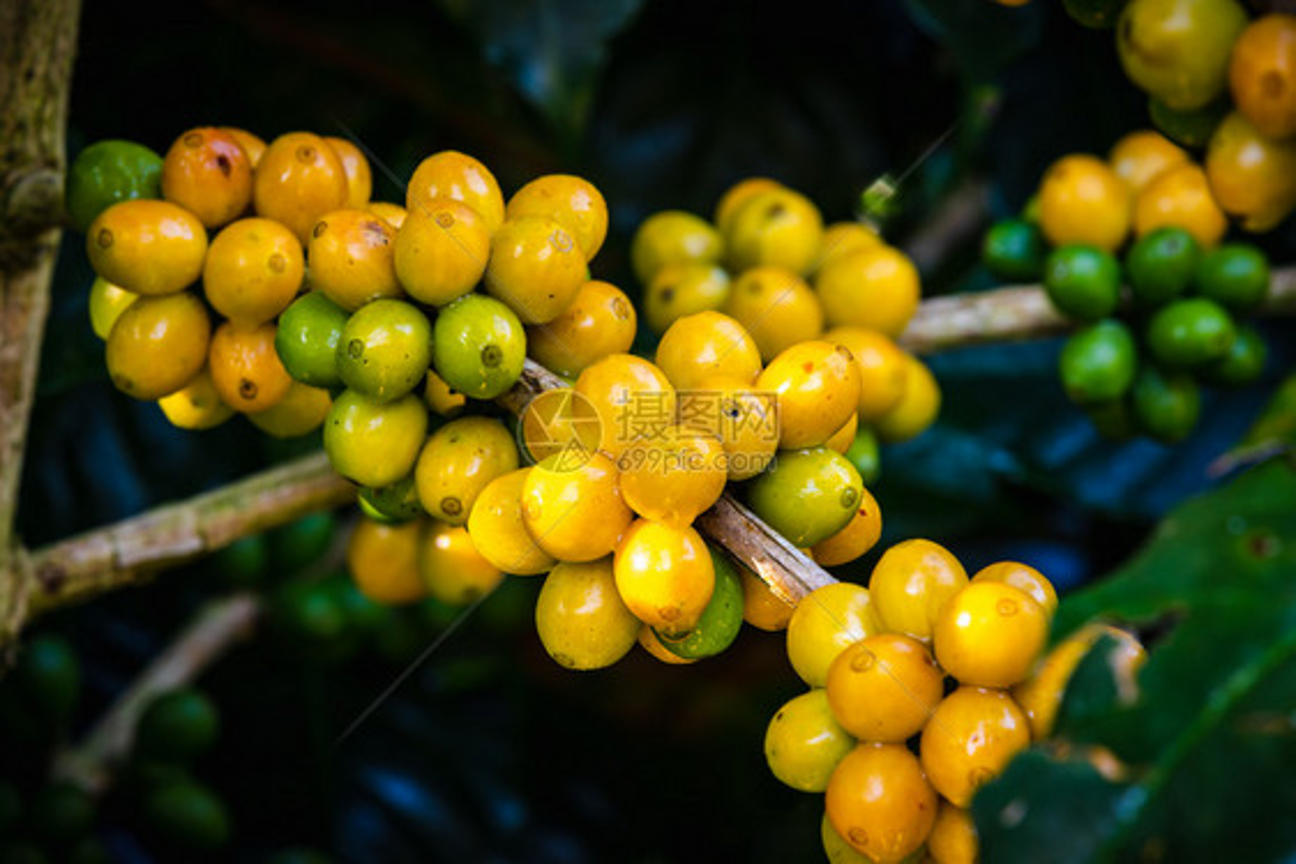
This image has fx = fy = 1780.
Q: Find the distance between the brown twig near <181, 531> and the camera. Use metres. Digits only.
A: 0.268
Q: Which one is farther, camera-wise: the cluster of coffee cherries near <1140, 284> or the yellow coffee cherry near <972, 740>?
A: cluster of coffee cherries
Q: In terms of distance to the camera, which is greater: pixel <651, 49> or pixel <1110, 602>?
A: pixel <651, 49>
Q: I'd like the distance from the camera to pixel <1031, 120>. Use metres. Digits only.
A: 0.371
